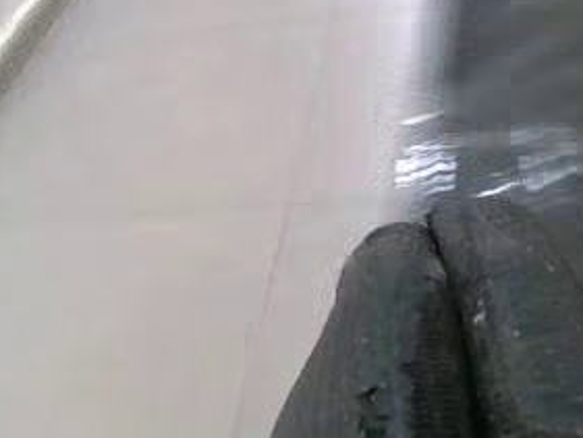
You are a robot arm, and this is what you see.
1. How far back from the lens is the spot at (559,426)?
6.1 centimeters.
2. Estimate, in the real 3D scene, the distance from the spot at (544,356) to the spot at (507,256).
1.4 centimeters.
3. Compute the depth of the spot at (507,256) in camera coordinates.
7.7 centimeters.
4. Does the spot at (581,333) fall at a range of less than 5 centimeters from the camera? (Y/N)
N.
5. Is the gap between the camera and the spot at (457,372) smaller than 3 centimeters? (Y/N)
N.
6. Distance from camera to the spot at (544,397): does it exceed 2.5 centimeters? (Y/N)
Y.
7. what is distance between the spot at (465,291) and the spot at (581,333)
1.1 centimeters.
